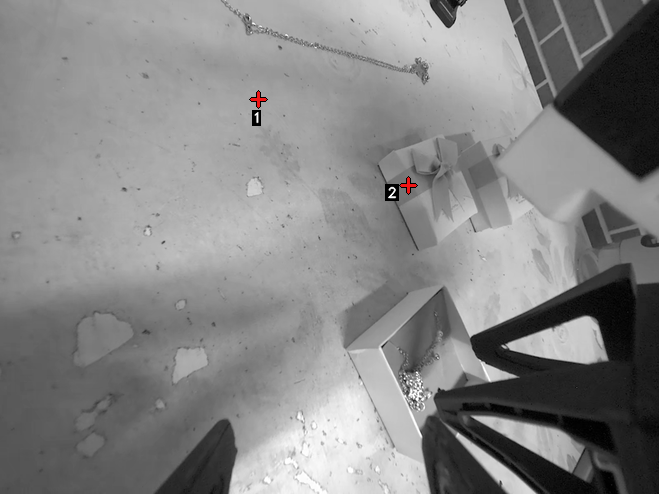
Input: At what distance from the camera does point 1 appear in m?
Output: ~0.179 m
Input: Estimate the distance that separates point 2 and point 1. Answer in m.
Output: ~0.116 m
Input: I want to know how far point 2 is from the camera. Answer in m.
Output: ~0.209 m
